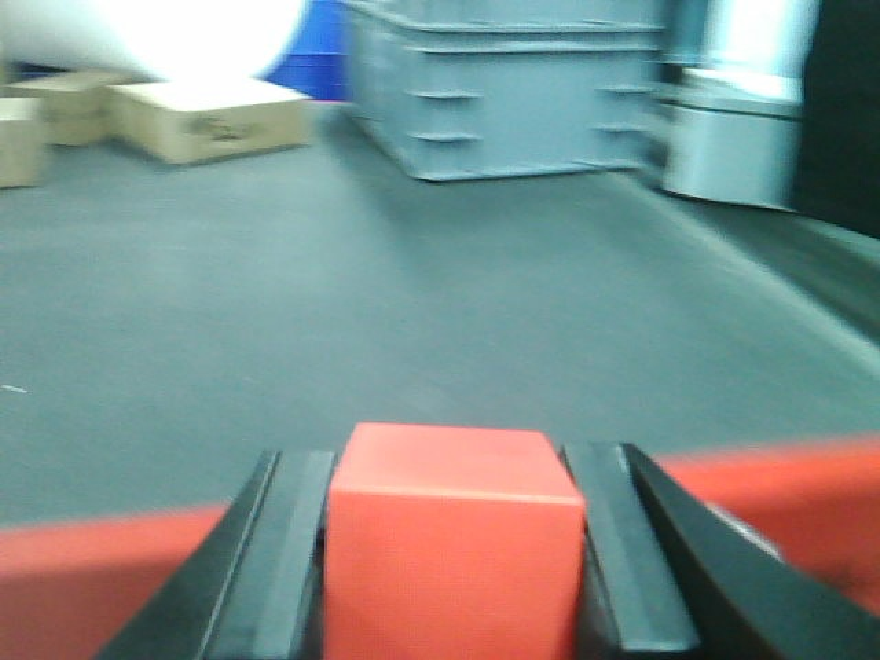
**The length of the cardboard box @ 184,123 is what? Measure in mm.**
335 millimetres or so.

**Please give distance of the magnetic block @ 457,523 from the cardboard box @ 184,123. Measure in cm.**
I get 110.3 centimetres.

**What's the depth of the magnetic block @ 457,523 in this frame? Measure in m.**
I'd say 0.084 metres.

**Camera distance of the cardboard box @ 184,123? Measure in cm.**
The cardboard box @ 184,123 sits about 106.4 centimetres away.

